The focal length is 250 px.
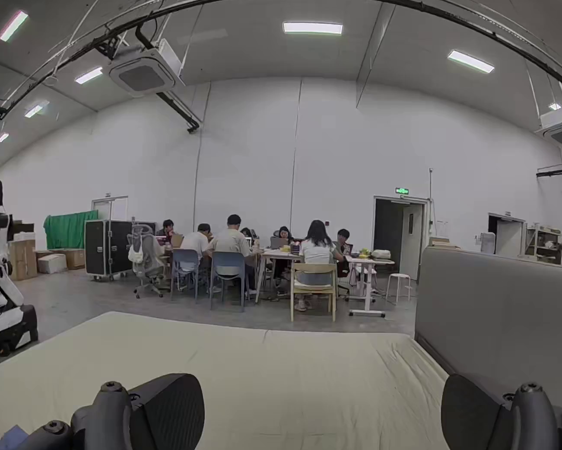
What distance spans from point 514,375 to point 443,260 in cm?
61.9

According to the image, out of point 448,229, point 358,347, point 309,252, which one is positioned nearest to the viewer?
point 358,347

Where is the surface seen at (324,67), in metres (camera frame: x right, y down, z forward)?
(0.946, -4.202, 5.687)

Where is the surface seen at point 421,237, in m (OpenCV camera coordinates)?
(3.698, 0.245, 5.788)

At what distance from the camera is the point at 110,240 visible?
4563 mm

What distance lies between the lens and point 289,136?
6.151m

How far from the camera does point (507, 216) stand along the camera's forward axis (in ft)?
17.799

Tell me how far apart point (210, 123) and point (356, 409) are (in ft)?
23.232

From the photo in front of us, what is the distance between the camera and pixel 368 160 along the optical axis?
592.1 cm

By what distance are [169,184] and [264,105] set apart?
327.4 cm

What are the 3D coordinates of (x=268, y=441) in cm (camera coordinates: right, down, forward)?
(-5.8, 54.6, 46.7)

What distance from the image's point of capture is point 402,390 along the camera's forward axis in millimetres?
649

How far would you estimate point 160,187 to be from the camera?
6.468 meters

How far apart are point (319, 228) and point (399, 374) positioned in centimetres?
228.8

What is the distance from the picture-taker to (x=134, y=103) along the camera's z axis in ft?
22.048

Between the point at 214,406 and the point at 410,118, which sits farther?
the point at 410,118

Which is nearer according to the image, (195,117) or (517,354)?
(517,354)

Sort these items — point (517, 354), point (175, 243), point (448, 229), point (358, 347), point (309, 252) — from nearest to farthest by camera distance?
point (517, 354) → point (358, 347) → point (309, 252) → point (175, 243) → point (448, 229)

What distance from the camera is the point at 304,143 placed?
6.105 m

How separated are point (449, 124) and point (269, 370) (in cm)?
776.0

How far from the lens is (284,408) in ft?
1.996

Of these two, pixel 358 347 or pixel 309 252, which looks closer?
pixel 358 347

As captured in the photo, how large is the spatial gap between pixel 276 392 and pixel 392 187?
6.065 meters
